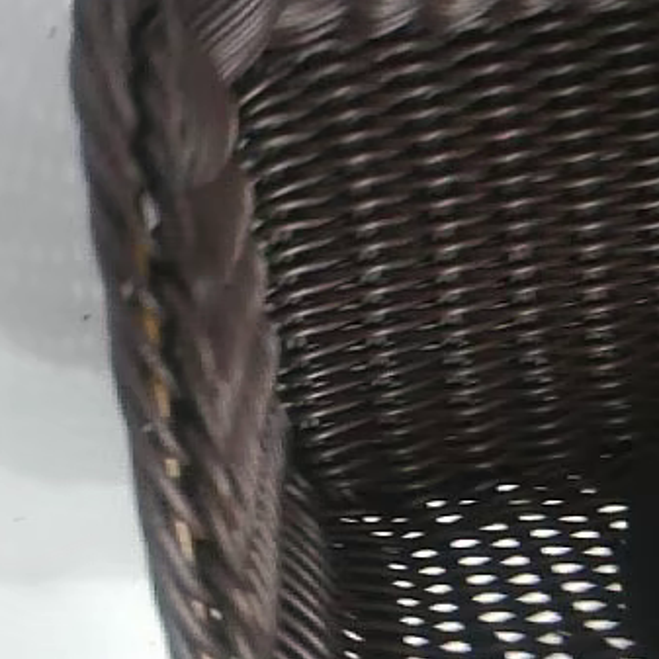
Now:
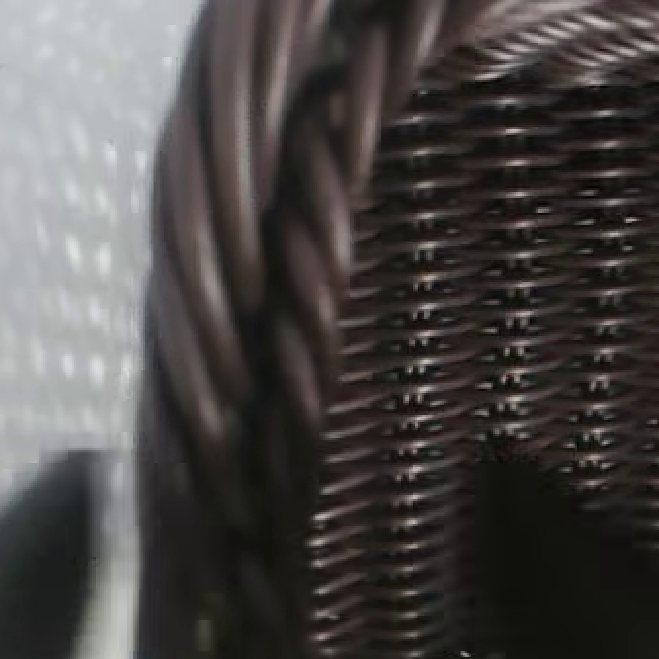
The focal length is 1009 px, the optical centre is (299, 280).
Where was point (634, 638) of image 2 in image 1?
on the gripper
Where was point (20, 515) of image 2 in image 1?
on the gripper
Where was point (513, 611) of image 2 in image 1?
on the gripper
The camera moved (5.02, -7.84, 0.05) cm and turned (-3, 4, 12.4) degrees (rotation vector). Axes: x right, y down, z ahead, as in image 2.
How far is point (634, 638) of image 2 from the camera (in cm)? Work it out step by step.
In image 1: it moves with the camera, so can't triangulate
Depth: about 7.9 cm
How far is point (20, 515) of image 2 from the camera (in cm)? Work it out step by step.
In image 1: it moves with the camera, so can't triangulate
Depth: about 10.4 cm
